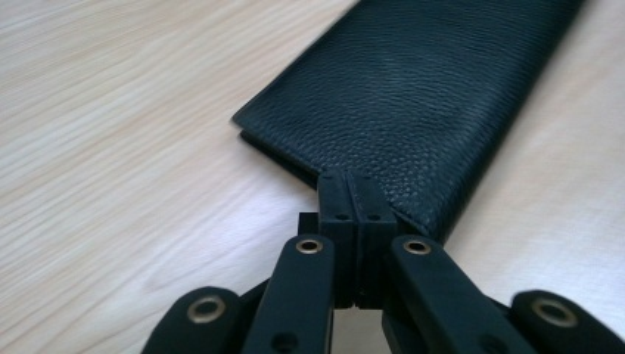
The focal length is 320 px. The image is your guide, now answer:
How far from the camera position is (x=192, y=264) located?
0.393 ft

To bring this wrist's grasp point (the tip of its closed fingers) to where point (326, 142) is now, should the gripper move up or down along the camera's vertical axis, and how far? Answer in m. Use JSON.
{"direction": "up", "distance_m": 0.020}

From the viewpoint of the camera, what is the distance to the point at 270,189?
13.3cm

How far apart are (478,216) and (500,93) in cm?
4.7

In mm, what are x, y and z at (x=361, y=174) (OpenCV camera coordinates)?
(16, -1, 104)

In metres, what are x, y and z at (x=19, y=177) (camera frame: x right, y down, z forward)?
(-0.134, 0.000, 0.145)

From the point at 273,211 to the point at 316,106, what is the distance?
46 mm

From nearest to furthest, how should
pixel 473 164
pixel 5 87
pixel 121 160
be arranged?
pixel 473 164
pixel 121 160
pixel 5 87

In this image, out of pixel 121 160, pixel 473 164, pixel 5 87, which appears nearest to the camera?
pixel 473 164

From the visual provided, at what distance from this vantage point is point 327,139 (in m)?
0.118

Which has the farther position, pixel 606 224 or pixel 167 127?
pixel 167 127

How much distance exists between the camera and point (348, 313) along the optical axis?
0.107 metres

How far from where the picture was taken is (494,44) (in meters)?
0.140

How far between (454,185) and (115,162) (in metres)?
0.142

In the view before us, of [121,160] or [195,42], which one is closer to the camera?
[121,160]

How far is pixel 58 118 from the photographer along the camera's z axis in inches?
6.34

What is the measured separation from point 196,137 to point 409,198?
0.101 meters

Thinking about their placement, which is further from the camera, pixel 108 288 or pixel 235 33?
pixel 235 33

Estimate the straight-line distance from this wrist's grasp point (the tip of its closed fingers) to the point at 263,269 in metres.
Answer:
0.039

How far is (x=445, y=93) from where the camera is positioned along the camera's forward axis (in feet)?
0.409

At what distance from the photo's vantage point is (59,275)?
12.2 centimetres

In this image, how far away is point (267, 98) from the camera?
0.139m

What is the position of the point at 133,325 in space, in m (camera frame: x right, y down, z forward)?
(-0.063, 0.052, 0.111)

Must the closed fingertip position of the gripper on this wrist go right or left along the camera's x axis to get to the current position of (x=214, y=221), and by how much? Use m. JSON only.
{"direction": "left", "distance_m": 0.049}

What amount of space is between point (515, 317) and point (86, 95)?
20.4 centimetres

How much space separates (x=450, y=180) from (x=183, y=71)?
145 millimetres

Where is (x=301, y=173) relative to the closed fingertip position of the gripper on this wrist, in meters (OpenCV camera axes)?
(-0.014, -0.009, 0.005)
